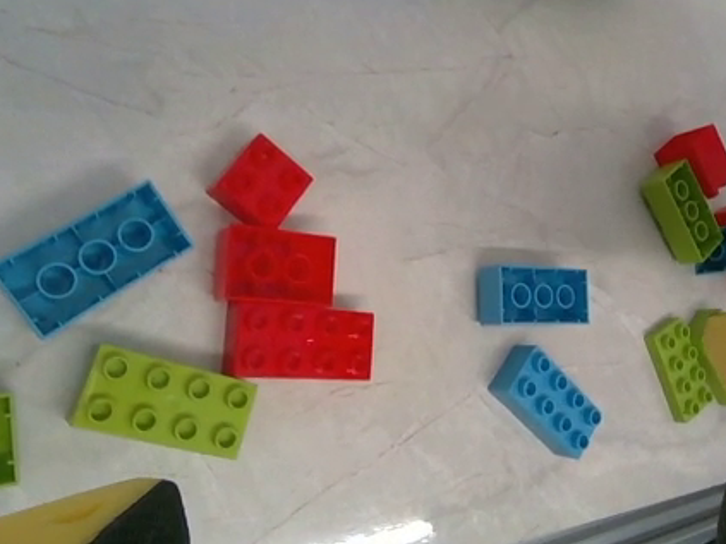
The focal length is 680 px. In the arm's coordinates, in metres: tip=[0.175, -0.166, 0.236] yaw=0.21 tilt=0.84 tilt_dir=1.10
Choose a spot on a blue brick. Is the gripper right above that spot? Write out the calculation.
Blue brick: pixel (81, 265)
Where the gripper would land: (147, 425)
Gap right in the image ≈ -0.026 m
Gap up in the image ≈ 0.060 m
Image right, in the arm's axes = (cos(yaw), sin(yaw)) = (cos(0.21), sin(0.21)) = (0.978, 0.208)
Image up, in the arm's axes = (-sin(yaw), cos(yaw)) = (-0.208, 0.978)
Move = gap right × image right + gap up × image up = -0.026 × (0.978, 0.208) + 0.060 × (-0.208, 0.978) = (-0.038, 0.053) m
Target = tip + move = (0.175, -0.166) + (-0.038, 0.053) = (0.137, -0.113) m
Length of the move = √((-0.038)² + 0.053²) = 0.065 m
Lined up (within 0.02 m)? 0.065 ≥ 0.02, so no
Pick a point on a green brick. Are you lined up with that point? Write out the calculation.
Green brick: pixel (138, 397)
Where the gripper would land: (147, 425)
Gap right in the image ≈ -0.003 m
Gap up in the image ≈ 0.011 m
Image right, in the arm's axes = (cos(yaw), sin(yaw)) = (cos(0.21), sin(0.21)) = (0.978, 0.208)
Image up, in the arm's axes = (-sin(yaw), cos(yaw)) = (-0.208, 0.978)
Move = gap right × image right + gap up × image up = -0.003 × (0.978, 0.208) + 0.011 × (-0.208, 0.978) = (-0.005, 0.010) m
Target = tip + move = (0.175, -0.166) + (-0.005, 0.010) = (0.170, -0.156) m
Length of the move = √((-0.005)² + 0.010²) = 0.011 m
Lined up (within 0.02 m)? 0.011 < 0.02, so yes
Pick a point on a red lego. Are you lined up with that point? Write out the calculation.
Red lego: pixel (263, 182)
Where the gripper would land: (147, 425)
Gap right in the image ≈ 0.042 m
Gap up in the image ≈ 0.101 m
Image right, in the arm's axes = (cos(yaw), sin(yaw)) = (cos(0.21), sin(0.21)) = (0.978, 0.208)
Image up, in the arm's axes = (-sin(yaw), cos(yaw)) = (-0.208, 0.978)
Move = gap right × image right + gap up × image up = 0.042 × (0.978, 0.208) + 0.101 × (-0.208, 0.978) = (0.020, 0.108) m
Target = tip + move = (0.175, -0.166) + (0.020, 0.108) = (0.195, -0.058) m
Length of the move = √(0.020² + 0.108²) = 0.110 m
Lined up (within 0.02 m)? 0.110 ≥ 0.02, so no
